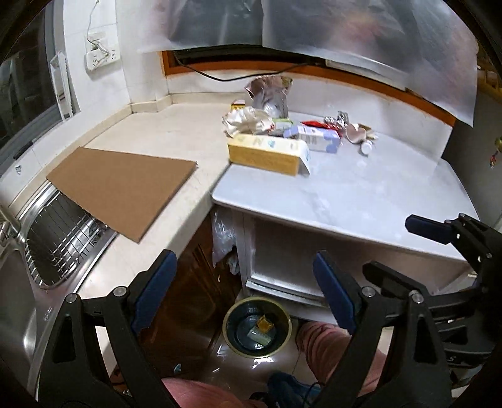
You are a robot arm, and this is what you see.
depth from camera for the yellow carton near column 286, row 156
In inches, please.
11.5 inches
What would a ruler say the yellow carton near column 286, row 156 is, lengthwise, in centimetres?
13.6 centimetres
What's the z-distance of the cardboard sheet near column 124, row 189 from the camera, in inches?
11.6 inches
